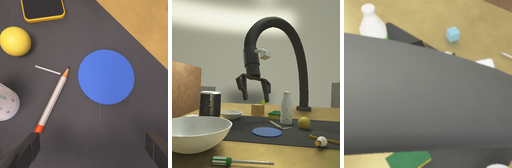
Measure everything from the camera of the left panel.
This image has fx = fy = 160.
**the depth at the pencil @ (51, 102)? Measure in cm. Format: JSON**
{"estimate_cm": 23.9}

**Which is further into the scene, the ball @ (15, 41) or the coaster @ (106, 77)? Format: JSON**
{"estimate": "coaster"}

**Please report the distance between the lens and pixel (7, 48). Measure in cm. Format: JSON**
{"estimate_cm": 23.0}

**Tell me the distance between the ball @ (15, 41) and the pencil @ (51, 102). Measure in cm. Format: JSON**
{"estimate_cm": 10.0}

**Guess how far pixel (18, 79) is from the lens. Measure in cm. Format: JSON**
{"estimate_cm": 25.3}

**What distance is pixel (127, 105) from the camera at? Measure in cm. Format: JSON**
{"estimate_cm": 25.5}

